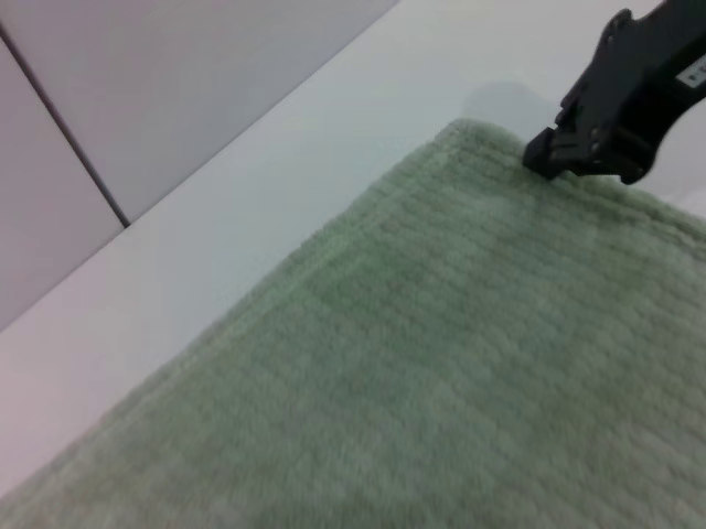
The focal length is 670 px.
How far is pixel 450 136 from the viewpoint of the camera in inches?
15.48

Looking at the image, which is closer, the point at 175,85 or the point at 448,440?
the point at 448,440

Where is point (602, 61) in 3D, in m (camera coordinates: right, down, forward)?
(0.116, -0.093, 0.305)

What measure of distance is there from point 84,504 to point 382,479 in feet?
0.431

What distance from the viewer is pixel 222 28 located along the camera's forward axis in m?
0.402

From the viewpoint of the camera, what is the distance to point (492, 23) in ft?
1.553

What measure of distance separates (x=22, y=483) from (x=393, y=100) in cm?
30.4

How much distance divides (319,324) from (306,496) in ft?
0.280

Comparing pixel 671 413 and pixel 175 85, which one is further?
pixel 175 85

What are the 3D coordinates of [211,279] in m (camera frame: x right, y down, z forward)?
(-0.075, 0.007, 0.373)

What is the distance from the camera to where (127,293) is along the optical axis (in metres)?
0.378

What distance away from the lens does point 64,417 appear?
1.094ft

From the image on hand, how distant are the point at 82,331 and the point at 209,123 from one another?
14.9 cm

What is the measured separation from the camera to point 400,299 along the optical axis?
0.336 m

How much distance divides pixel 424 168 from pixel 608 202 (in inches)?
3.94

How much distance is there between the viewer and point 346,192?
396mm

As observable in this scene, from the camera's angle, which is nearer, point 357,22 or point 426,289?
point 426,289

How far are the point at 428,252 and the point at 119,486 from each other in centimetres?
18.4

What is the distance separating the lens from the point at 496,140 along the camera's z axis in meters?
0.382

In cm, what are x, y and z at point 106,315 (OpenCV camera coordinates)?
(-13.1, 2.7, 37.1)

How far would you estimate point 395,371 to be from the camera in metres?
0.312
